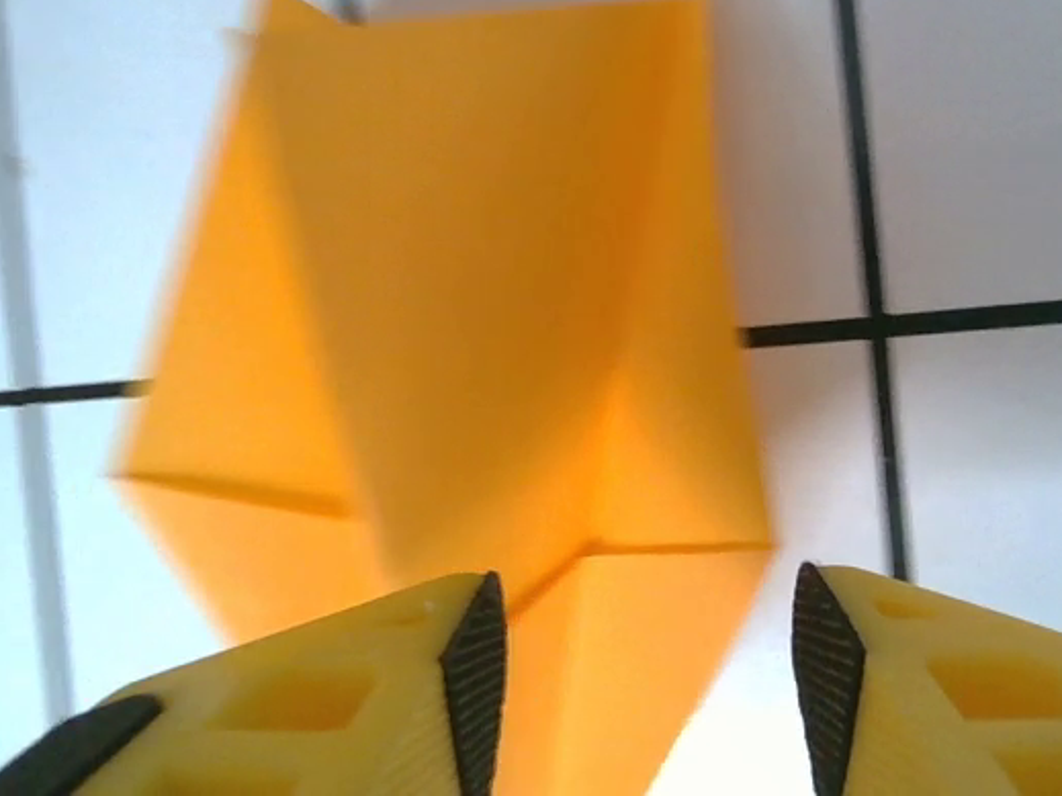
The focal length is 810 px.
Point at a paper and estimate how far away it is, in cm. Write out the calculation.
Location: (490, 262)
Opposite edges: (146, 394), (747, 380)
Size in the image = √((747 - 146)² + (394 - 380)²) = 601 px
Physical size ≈ 10.8 cm
Distance from the camera = focal length × physical size / size in the image = 810 × 10.8 / 601 = 14.6 cm
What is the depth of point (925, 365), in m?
0.141
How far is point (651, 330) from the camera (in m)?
0.151
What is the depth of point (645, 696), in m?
0.154
